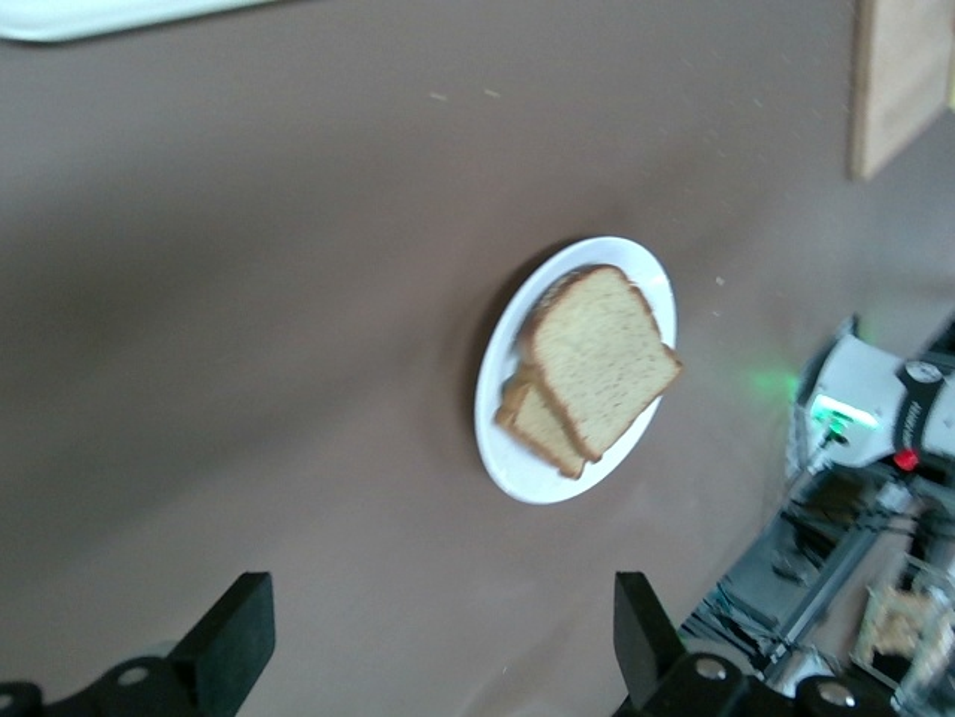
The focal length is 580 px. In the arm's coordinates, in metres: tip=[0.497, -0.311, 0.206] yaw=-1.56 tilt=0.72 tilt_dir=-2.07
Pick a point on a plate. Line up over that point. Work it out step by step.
Plate: pixel (514, 462)
Going straight down, the gripper lands at: (225, 354)
Error right in the image ≈ 0.195 m
Error up in the image ≈ -0.142 m
Image right, in the arm's axes = (cos(yaw), sin(yaw)) = (cos(-1.56), sin(-1.56)) = (0.011, -1.000)
Image up, in the arm's axes = (-sin(yaw), cos(yaw)) = (1.000, 0.011)
Move = error right * image right + error up * image up = 0.195 * (0.011, -1.000) + (-0.142) * (1.000, 0.011) = (-0.140, -0.197) m
Target = tip + move = (0.497, -0.311) + (-0.140, -0.197) = (0.357, -0.508) m
Distance to move = sqrt((-0.140)^2 + (-0.197)^2) = 0.242 m
Lined up to begin with (within 0.02 m)? 0.242 >= 0.02, so no
